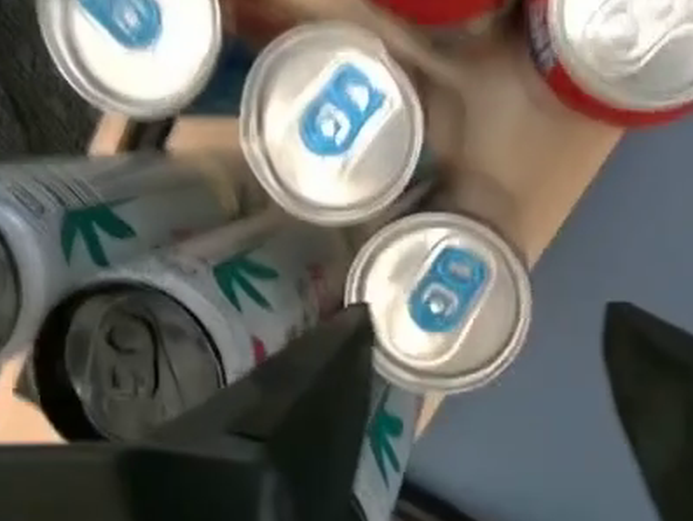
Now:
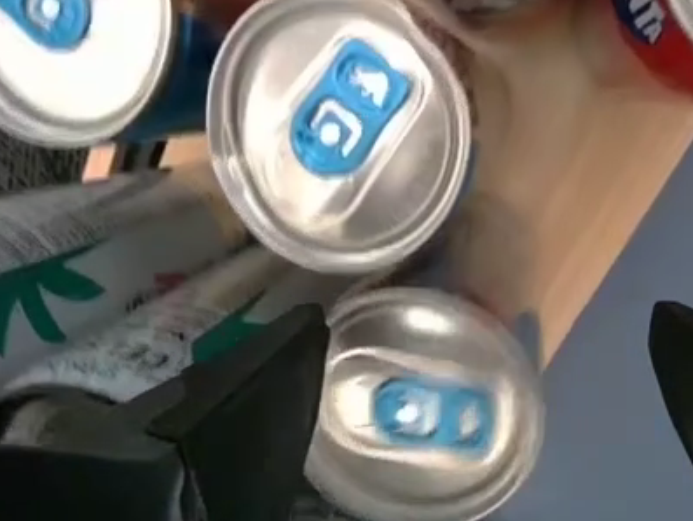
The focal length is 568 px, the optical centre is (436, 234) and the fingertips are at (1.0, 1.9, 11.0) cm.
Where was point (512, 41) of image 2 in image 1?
[469, 64]
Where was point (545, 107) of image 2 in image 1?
[494, 112]
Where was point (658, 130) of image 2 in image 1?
[589, 131]
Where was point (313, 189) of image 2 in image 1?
[313, 165]
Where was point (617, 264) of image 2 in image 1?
[562, 228]
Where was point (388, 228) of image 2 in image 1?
[366, 193]
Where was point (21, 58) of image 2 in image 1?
[103, 51]
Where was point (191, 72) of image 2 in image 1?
[227, 73]
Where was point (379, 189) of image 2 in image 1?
[360, 167]
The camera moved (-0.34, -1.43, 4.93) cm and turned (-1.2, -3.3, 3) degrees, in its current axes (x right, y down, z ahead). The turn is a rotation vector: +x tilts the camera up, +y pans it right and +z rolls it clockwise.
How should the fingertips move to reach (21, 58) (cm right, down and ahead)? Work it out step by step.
Match in image 1: (103, 51)
Lens distortion: small
Without the rotation = (103, 51) rotated by (1.2, 3.3, -3) degrees = (135, 60)
Disparity in x = 135 - 21 = 114 px
Pixels from centre = 135 - 436 = -301 px
Depth = (focal length * move right - pixels from centre * move ahead) / disparity = (568 * (-0.34) - (-301) * 4.93) / 114 = (-193.12 - (-1483.93)) / 114 = 1290.81 / 114 = 11.3 cm
Right of the camera ~ -8.4 cm
Down from the camera ~ -3.6 cm
From the fingertips = (right, down, depth) - fingertips = (-8.4, -3.6, 11.3) - (1.0, 1.9, 11.0) = (-9.4, -5.5, 0.3) cm
If I closed now, would that point be between the fingertips? no
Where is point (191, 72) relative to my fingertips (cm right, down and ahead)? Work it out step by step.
Match in image 1: (227, 73)
Lens distortion: small
Without the rotation = (227, 73) rotated by (1.2, 3.3, -3) degrees = (254, 74)
Disparity in x = 254 - 191 = 63 px
Pixels from centre = 254 - 436 = -182 px
Depth = (focal length * move right - pixels from centre * move ahead) / disparity = (568 * (-0.34) - (-182) * 4.93) / 63 = (-193.12 - (-897.26)) / 63 = 704.14 / 63 = 11.2 cm
Right of the camera = (x - centre x) * depth / focal length = (191 - 436) * 11.2 / 568 = -4.8 cm
Down from the camera = (y - centre y) * depth / focal length = (72 - 234) * 11.2 / 568 = -3.2 cm
From the fingertips = (right, down, depth) - fingertips = (-4.8, -3.2, 11.2) - (1.0, 1.9, 11.0) = (-5.8, -5.1, 0.2) cm
If I closed now, would that point be between the fingertips? no
